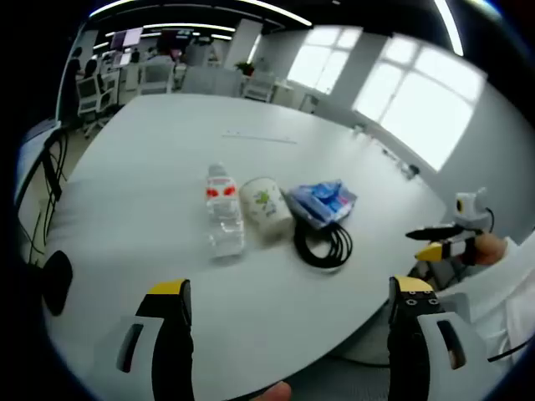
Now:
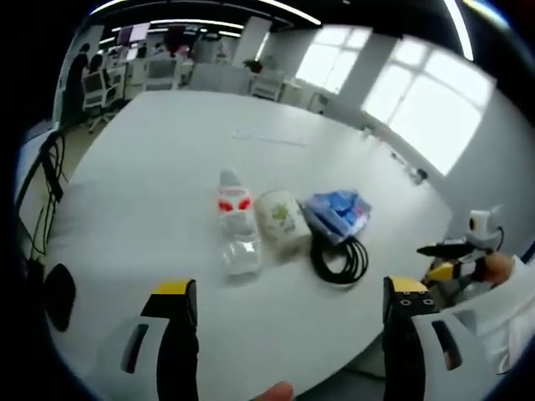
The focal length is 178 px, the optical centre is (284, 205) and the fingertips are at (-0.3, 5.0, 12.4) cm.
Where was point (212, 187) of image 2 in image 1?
[202, 180]
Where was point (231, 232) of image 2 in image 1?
[217, 216]
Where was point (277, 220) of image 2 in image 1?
[259, 205]
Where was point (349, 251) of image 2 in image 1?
[333, 238]
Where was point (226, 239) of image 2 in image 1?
[212, 224]
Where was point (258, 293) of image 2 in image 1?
[244, 275]
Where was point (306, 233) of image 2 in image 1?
[287, 217]
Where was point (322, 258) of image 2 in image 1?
[305, 243]
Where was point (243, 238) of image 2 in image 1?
[228, 222]
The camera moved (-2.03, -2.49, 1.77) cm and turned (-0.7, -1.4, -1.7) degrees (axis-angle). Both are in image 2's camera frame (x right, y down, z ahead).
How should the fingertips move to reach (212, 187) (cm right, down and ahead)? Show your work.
In image 1: (202, 180)
Lens distortion: too large to triangulate
Estimated depth ≈ 31.5 cm
Right of the camera ≈ -13.5 cm
Down from the camera ≈ -3.4 cm
From the fingertips = (right, down, depth) - fingertips = (-13.5, -3.4, 31.5) - (-0.3, 5.0, 12.4) = (-13.2, -8.4, 19.1) cm
Between the fingers? no
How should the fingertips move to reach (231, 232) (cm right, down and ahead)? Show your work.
In image 1: (217, 216)
Lens distortion: small
With the camera's turn undone = (217, 216) rotated by (0.7, 1.4, 1.7) degrees = (222, 212)
Parallax in y = 212 - 232 = -20 px
Pixels from centre = 212 - 205 = 7 px
Depth = (focal length * move down - pixels from centre * move ahead) / parallax = (178 * (-2.49) - 7 * 1.77) / (-20) = (-443.22 - 12.39) / (-20) = -455.61 / (-20) = 22.8 cm
Right of the camera ≈ -7.1 cm
Down from the camera ≈ 3.6 cm
From the fingertips = (right, down, depth) - fingertips = (-7.1, 3.6, 22.8) - (-0.3, 5.0, 12.4) = (-6.8, -1.4, 10.4) cm
Between the fingers? no
